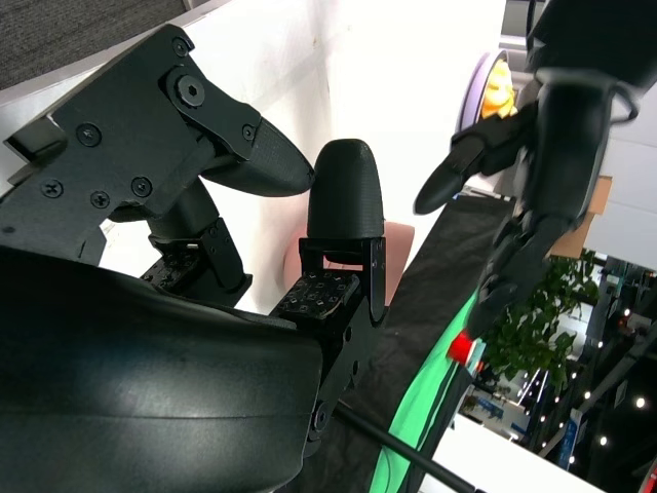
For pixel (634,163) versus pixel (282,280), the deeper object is pixel (634,163).
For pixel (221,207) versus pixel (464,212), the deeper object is pixel (464,212).
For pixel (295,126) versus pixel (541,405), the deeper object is pixel (541,405).
